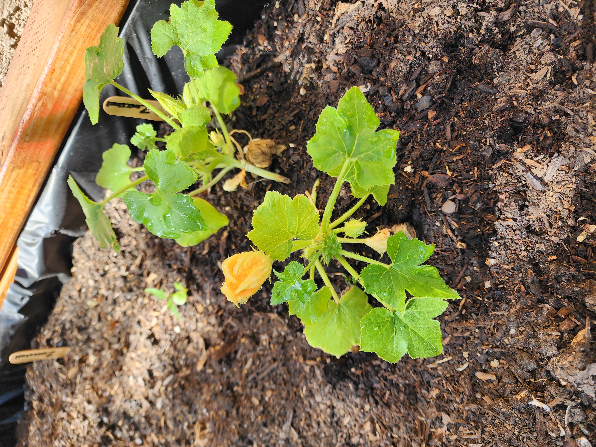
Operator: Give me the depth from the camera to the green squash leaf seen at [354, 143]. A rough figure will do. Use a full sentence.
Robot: The camera's distance to the green squash leaf seen at [354, 143] comes out to 331 mm.
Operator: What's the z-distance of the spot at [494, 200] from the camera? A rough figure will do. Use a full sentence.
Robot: The spot at [494, 200] appears at a camera distance of 384 mm.
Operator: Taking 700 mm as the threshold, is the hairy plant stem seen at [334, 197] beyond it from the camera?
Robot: No.
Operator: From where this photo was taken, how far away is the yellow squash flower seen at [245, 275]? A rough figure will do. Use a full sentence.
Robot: Along the camera's viewing axis, the yellow squash flower seen at [245, 275] is 348 mm out.
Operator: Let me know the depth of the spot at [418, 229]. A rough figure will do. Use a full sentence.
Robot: From the lens, the spot at [418, 229] is about 414 mm away.
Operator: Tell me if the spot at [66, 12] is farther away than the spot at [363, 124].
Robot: Yes.
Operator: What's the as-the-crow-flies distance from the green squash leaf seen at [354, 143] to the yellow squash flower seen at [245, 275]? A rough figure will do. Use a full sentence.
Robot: The segment joining the green squash leaf seen at [354, 143] and the yellow squash flower seen at [245, 275] has a length of 146 mm.
